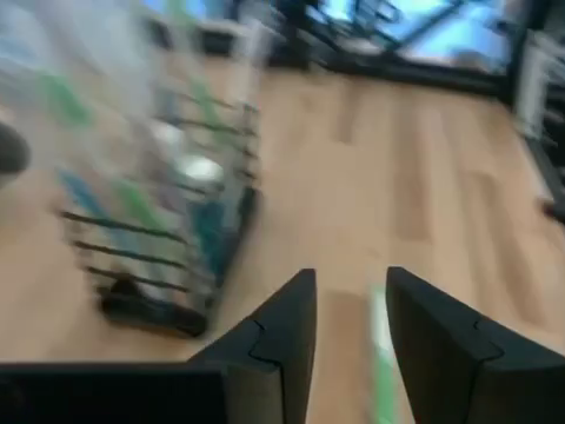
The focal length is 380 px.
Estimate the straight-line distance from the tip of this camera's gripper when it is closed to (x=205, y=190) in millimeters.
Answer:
154

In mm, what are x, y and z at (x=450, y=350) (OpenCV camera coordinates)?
(29, 24, 64)

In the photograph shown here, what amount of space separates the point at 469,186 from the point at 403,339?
15.11 inches

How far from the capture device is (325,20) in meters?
0.596

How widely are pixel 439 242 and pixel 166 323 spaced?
0.246 meters

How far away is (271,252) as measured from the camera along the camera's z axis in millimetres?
334

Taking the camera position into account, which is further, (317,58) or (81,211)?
(317,58)

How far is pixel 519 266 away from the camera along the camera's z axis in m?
0.328

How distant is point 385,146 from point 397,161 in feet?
0.113

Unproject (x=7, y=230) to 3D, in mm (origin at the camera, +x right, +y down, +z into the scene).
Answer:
(-231, 16, 345)

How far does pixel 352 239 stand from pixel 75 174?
0.229 metres

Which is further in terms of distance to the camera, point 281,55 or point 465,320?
point 281,55

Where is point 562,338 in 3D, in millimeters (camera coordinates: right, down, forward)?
(217, 99, 273)

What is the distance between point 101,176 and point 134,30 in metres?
0.072

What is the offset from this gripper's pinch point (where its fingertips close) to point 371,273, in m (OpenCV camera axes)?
(0.055, 0.032, 0.210)

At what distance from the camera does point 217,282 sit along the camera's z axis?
0.913 feet

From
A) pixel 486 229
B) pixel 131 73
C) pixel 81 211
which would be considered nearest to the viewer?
pixel 131 73

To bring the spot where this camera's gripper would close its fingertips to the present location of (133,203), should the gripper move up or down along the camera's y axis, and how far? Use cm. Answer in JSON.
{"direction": "up", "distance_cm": 2.5}

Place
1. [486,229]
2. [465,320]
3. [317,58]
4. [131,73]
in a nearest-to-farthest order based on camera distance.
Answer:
[465,320], [131,73], [486,229], [317,58]

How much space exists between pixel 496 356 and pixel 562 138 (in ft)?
2.309

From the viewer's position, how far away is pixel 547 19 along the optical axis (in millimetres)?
500

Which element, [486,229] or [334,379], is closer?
[334,379]

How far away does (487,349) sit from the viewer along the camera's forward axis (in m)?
0.058

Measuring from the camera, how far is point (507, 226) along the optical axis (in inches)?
14.48

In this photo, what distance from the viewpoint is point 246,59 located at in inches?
12.06

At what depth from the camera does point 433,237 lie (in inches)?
13.93

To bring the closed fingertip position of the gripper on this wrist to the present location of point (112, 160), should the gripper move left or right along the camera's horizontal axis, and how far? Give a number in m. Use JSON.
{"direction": "left", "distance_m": 0.102}
